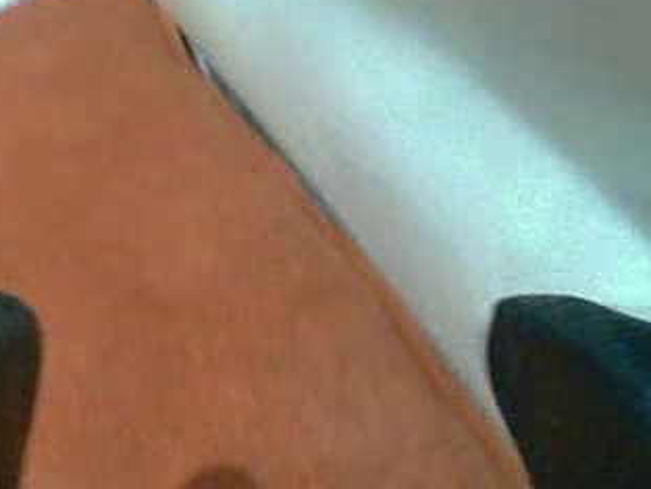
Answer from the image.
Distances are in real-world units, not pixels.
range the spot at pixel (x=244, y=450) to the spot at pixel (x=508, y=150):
7.8 centimetres
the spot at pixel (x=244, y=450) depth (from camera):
16.7 centimetres
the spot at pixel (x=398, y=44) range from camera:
14.7 centimetres
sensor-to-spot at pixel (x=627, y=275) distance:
12.3 centimetres
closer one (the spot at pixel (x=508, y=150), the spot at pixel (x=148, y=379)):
The spot at pixel (x=508, y=150)
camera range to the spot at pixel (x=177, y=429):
17.1 centimetres
